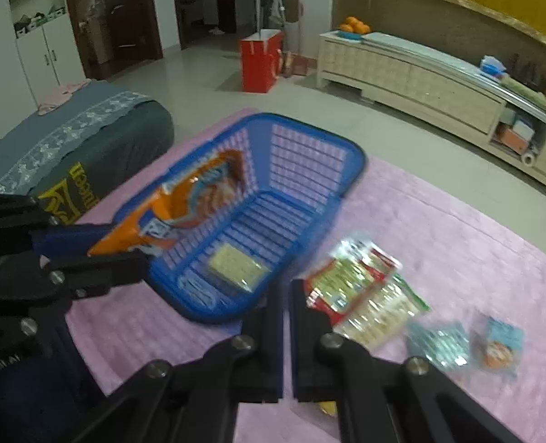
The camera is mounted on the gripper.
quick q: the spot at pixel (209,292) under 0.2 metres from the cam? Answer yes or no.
no

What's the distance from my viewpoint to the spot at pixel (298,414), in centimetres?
24.1 centimetres

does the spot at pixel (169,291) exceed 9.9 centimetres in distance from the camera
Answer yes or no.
yes

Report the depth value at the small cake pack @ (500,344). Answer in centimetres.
22.8 centimetres

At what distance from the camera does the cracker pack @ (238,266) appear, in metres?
0.343 metres

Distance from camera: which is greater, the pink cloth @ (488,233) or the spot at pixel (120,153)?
the spot at pixel (120,153)

